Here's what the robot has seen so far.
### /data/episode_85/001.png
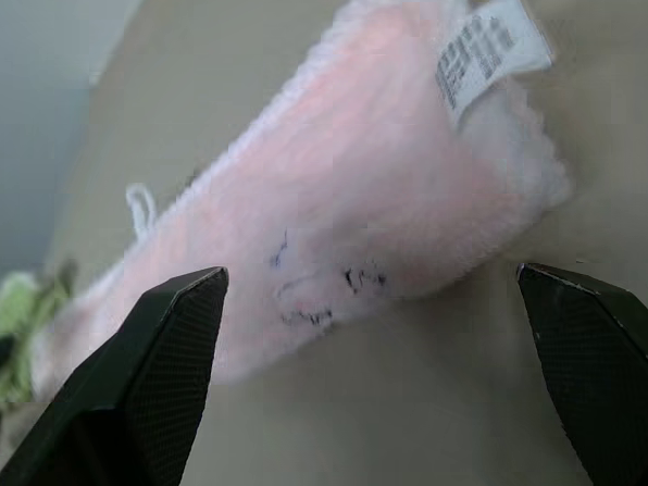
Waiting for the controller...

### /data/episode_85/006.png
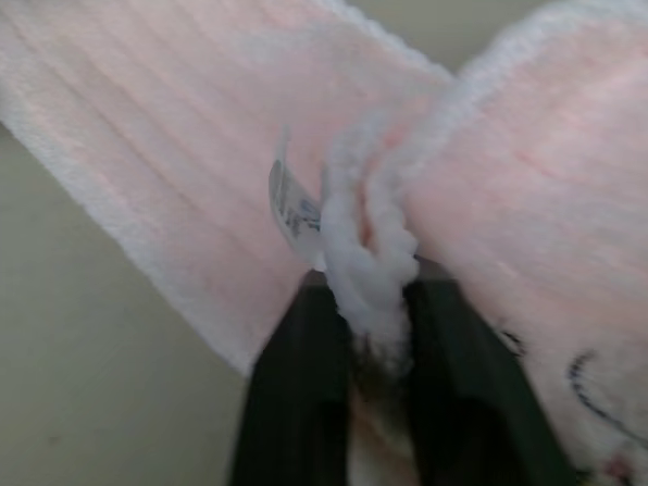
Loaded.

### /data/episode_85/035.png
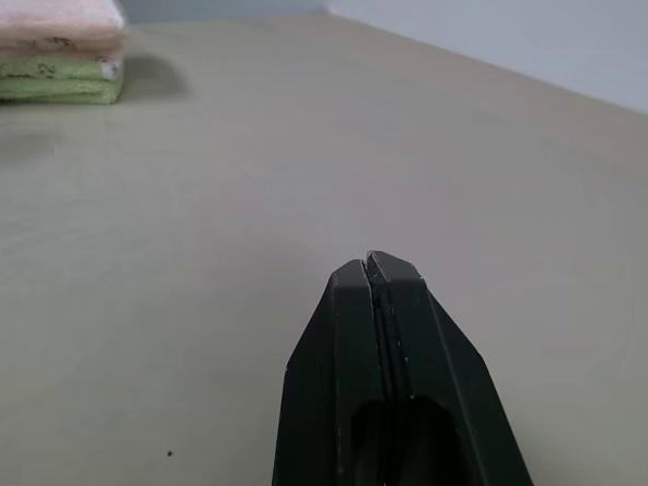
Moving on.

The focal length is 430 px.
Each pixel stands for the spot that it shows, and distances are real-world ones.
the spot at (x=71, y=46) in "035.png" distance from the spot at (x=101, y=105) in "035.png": 0.053 metres.
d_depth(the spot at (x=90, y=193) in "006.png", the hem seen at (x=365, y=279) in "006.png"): 0.054 metres.
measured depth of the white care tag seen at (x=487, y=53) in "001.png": 0.099 metres.
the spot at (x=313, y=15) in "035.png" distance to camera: 0.869 metres.
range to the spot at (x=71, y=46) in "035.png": 0.384 metres.
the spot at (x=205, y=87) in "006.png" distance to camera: 0.139 metres.
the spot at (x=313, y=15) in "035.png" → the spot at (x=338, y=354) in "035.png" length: 0.937 metres.
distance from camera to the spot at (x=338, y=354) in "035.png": 0.063 metres.
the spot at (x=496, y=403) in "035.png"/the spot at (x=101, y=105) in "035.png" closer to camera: The spot at (x=496, y=403) in "035.png".
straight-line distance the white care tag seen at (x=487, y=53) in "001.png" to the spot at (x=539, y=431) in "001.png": 0.084 metres.
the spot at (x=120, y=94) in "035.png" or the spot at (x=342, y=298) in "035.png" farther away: The spot at (x=120, y=94) in "035.png".
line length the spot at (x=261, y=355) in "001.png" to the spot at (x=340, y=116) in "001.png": 0.091 metres.
